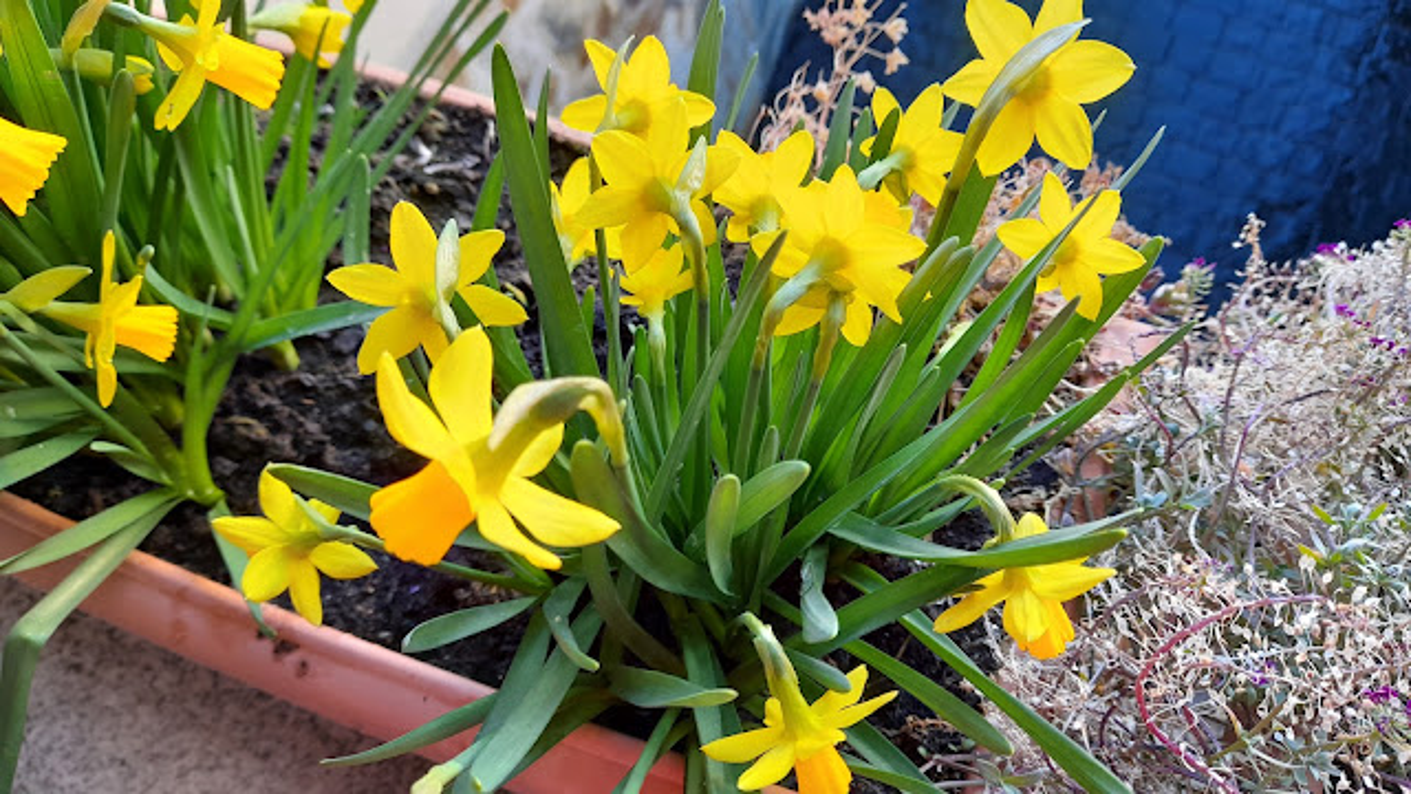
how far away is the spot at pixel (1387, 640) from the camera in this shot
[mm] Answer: 458 mm or so.
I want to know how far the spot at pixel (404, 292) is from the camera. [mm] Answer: The camera is 379 mm from the spot at pixel (404, 292).
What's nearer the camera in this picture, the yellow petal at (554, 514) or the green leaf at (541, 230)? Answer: The yellow petal, I think.
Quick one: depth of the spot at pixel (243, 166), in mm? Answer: About 583 mm from the camera.
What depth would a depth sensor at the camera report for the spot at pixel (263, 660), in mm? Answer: That's 509 mm.
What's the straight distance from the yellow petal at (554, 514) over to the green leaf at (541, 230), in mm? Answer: Somewhere around 149 mm.
